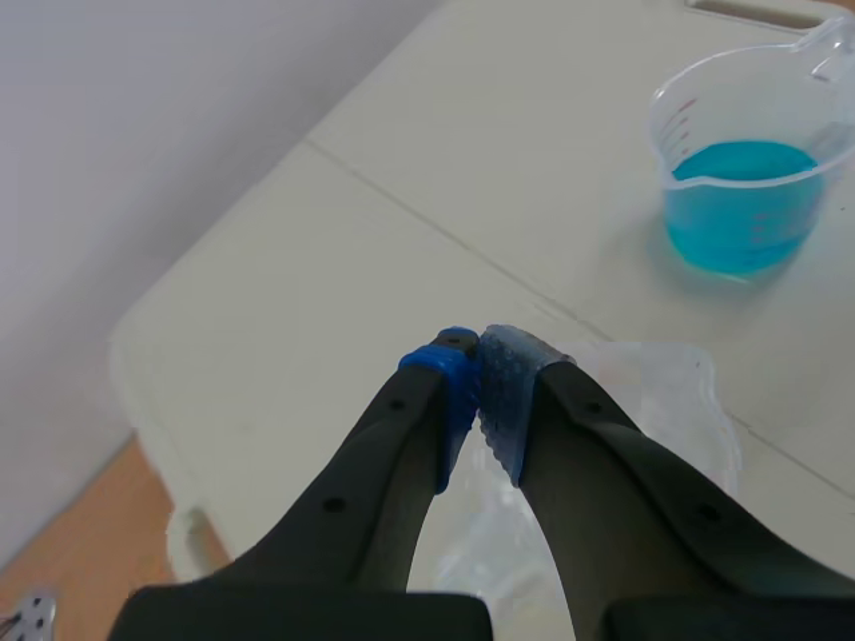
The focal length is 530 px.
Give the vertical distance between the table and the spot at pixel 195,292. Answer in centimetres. 0.0
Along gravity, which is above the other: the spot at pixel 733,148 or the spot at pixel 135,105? spot at pixel 135,105
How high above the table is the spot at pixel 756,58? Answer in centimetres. 7.8
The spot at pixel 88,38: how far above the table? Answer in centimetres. 13.0
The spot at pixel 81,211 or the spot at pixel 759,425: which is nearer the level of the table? spot at pixel 759,425
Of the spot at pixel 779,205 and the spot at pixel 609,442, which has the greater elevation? spot at pixel 609,442
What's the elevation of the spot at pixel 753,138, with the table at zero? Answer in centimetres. 3.1
